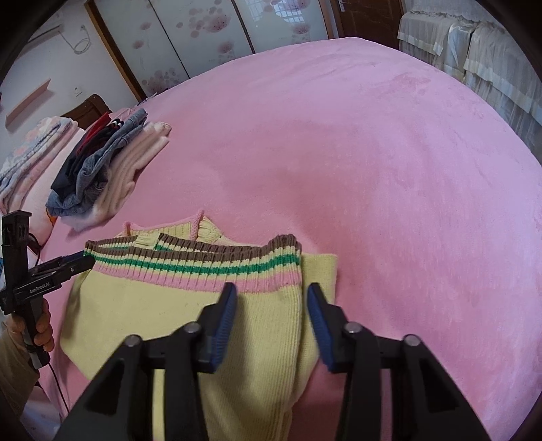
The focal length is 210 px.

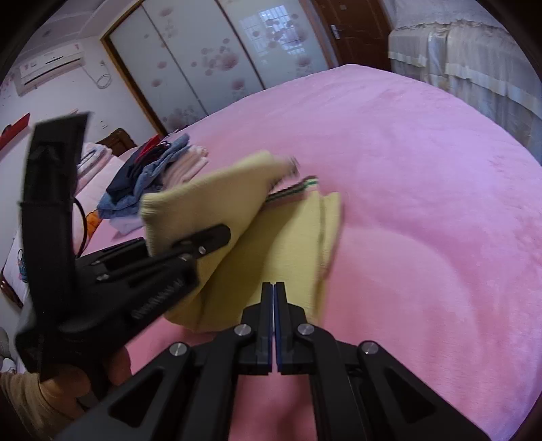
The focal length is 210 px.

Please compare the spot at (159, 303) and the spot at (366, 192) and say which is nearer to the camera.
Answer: spot at (159, 303)
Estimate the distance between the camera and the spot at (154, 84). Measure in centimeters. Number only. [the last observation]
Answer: 156.2
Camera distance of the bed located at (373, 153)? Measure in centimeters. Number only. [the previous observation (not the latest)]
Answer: 18.3
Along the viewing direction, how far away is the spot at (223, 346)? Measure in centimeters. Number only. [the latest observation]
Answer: 6.6
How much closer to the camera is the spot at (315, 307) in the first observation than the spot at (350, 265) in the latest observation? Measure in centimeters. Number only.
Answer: 8.1
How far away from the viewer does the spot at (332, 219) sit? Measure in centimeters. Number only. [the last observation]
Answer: 20.5
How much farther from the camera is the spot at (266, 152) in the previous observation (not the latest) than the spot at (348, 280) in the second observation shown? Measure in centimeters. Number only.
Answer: 6.8
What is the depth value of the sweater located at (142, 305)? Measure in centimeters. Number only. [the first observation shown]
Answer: 14.0
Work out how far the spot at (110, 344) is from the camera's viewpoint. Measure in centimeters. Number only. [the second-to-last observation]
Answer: 12.6
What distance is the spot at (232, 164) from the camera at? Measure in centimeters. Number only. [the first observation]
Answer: 24.1
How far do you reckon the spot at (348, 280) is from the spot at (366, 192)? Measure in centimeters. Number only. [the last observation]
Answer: 11.4
